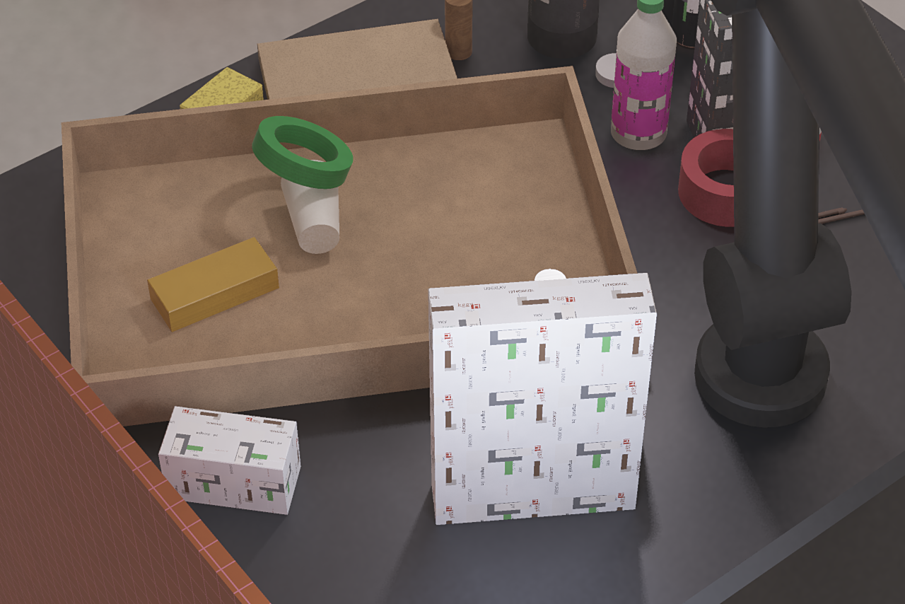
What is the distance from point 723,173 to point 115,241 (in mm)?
710

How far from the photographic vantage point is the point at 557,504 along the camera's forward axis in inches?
76.70

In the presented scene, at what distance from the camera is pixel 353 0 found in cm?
385.0

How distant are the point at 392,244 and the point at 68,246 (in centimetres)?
36.2

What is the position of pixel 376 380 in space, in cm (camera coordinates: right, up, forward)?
(-8.0, -8.3, 205.4)

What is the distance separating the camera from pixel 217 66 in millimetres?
3718

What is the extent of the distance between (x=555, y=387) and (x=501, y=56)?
737 millimetres

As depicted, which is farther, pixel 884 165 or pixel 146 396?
pixel 146 396

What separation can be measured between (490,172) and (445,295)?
1.805 feet

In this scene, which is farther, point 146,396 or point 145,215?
point 145,215

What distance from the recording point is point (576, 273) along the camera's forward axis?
2.18 meters

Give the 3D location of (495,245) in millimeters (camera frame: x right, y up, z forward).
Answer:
(48, 64, 2213)

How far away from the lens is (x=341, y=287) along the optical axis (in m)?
2.17

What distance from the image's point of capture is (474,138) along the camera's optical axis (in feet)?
7.66

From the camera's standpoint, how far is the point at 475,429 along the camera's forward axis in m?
1.85

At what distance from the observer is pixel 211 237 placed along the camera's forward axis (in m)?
2.22

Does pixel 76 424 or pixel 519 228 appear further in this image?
pixel 519 228
